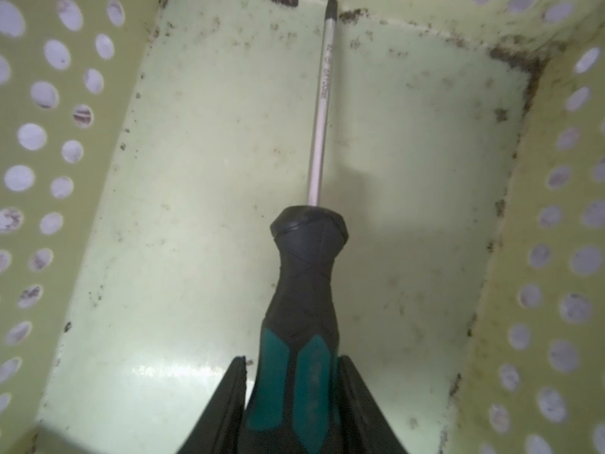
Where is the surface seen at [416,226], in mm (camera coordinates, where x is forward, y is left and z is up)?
(122, -54, 0)

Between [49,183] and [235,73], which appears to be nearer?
[49,183]

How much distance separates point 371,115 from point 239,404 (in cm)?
12.3

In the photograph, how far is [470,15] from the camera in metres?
0.113

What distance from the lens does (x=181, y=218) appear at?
12.2 cm

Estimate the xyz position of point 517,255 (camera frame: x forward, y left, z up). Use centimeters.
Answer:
(11.1, -9.0, -1.1)

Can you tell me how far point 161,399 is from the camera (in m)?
0.120

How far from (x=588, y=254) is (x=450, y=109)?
7.5 centimetres

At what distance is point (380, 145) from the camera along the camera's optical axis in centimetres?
12.3

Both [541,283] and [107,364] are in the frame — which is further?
[107,364]

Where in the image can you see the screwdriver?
(303, 290)

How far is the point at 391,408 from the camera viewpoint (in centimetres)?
12.1

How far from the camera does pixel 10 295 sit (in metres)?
0.093

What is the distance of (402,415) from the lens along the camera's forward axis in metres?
0.121

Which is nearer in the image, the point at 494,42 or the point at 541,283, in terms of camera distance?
the point at 541,283

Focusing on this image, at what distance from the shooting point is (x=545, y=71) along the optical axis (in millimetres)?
120

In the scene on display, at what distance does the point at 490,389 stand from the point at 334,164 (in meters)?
0.110

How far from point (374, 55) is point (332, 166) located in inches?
2.15

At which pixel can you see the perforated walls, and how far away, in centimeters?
(12, 197), 8.6 centimeters
